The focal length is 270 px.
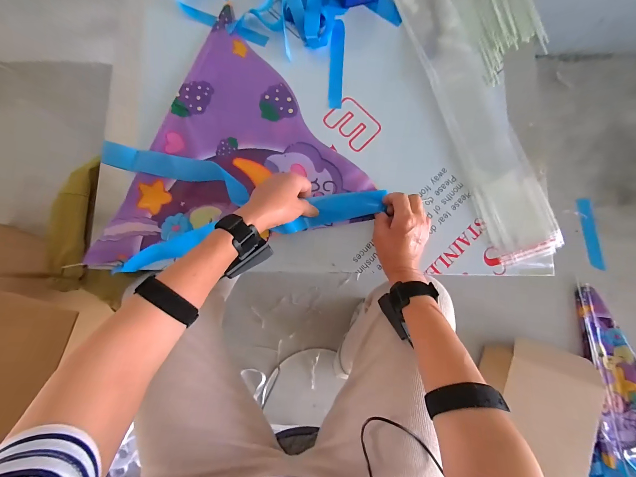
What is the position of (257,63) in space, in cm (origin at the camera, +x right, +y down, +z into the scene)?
(-11.3, -32.7, 51.0)

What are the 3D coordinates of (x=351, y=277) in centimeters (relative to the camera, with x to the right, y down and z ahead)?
(11.1, 13.0, 90.0)

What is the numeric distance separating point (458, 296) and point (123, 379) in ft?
4.388

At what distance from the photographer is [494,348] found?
31.86 inches

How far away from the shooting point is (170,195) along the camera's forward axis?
18.94 inches

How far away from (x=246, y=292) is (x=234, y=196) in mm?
518

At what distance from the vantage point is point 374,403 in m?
0.379

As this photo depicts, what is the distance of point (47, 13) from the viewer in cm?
91.4

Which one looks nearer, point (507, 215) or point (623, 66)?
point (507, 215)

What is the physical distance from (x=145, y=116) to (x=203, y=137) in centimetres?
13.7

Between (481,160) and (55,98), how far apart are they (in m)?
1.435

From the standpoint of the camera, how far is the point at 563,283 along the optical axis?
87.0 centimetres

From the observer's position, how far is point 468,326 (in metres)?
1.237

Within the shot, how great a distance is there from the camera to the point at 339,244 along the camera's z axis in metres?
0.461

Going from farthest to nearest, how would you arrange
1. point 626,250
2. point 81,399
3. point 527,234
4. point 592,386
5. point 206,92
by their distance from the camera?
point 626,250 → point 592,386 → point 206,92 → point 527,234 → point 81,399

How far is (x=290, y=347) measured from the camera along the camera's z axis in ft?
2.855

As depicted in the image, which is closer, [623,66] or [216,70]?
[216,70]

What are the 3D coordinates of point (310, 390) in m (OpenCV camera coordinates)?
(-0.024, 0.466, 0.838)

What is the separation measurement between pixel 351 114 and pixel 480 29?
29.4 centimetres

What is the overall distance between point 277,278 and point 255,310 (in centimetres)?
12.5

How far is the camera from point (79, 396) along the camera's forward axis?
210 millimetres

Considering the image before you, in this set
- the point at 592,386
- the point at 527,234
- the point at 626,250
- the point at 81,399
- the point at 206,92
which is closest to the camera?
the point at 81,399

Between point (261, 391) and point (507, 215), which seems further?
point (261, 391)
